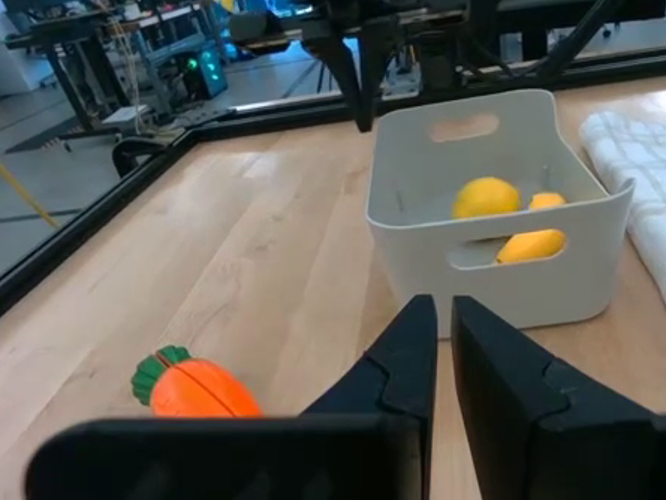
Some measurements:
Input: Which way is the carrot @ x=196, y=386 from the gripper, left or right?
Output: For alignment with the carrot @ x=196, y=386, the direction of travel is left.
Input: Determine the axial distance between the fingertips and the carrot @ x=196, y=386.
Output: Depth-wise, along the approach, the carrot @ x=196, y=386 lies in front of the fingers by 4.0 in.
